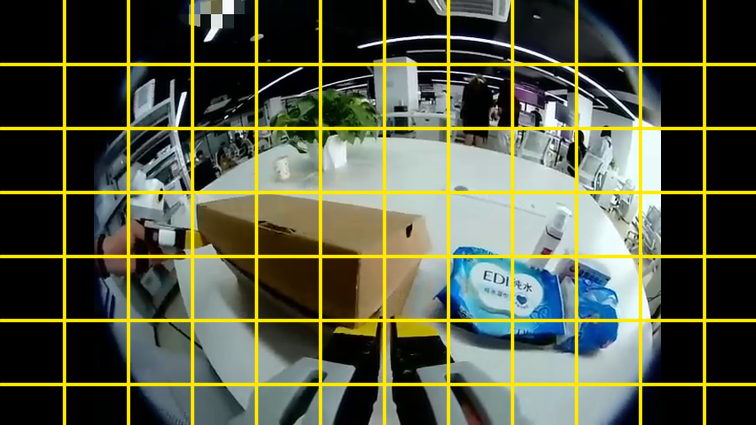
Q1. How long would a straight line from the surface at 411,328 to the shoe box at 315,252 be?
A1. 6.2 centimeters.

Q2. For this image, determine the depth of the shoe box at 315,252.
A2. 8.7 centimeters.

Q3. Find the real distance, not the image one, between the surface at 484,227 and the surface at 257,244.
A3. 36.3 centimeters.

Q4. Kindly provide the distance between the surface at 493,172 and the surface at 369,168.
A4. 44.5 centimeters.

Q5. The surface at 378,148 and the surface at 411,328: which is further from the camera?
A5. The surface at 378,148.

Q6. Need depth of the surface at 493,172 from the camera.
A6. 57.1 centimeters.

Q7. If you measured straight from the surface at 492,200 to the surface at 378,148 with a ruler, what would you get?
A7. 60.9 centimeters.

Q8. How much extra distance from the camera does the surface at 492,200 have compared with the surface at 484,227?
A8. 8.2 centimeters.

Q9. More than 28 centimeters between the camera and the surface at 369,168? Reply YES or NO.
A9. YES.

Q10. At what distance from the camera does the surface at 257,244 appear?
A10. 10.5 centimeters.

